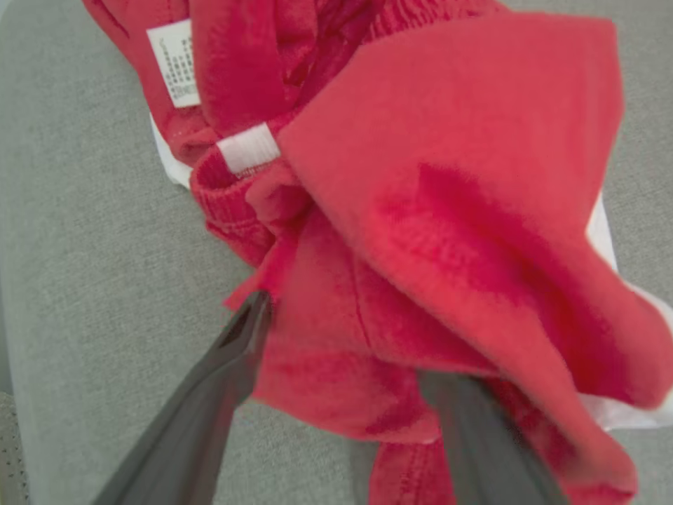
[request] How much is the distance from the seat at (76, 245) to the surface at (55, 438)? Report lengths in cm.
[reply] ~8.8 cm
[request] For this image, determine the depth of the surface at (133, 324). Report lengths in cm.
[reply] The camera is 15.1 cm from the surface at (133, 324).
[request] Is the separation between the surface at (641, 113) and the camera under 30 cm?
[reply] yes
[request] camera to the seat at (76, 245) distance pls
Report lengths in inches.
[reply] I'd estimate 6.5 in.
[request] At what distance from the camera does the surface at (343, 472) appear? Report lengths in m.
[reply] Around 0.129 m.
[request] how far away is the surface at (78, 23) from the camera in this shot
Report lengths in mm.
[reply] Its depth is about 200 mm.
